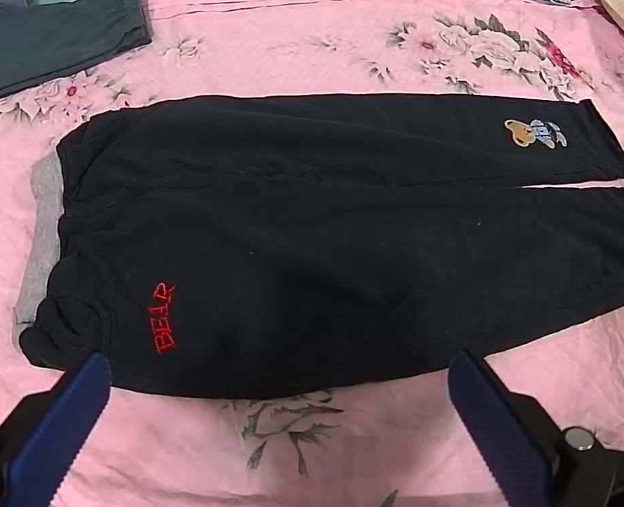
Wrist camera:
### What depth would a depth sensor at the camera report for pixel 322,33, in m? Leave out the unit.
0.477

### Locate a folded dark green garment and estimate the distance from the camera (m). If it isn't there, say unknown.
61,40, 0.422 m

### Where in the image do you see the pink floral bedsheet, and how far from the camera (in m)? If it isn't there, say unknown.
292,487, 0.234 m

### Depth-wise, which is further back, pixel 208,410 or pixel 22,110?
pixel 22,110

